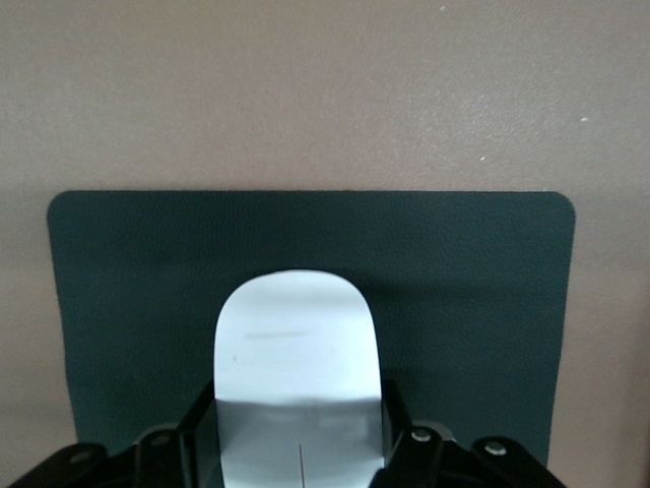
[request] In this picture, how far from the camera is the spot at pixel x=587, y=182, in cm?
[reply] 15.0 centimetres from the camera.
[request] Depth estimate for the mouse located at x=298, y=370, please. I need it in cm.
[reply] That's 14.3 centimetres.
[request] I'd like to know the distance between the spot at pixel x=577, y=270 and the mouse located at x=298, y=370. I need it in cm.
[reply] Estimated: 11.7 centimetres.
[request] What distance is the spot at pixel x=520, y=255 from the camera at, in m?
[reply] The camera is 0.155 metres from the spot at pixel x=520, y=255.
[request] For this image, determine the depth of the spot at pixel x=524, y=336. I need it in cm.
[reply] About 16.2 centimetres.
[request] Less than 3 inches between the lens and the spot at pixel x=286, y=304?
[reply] no
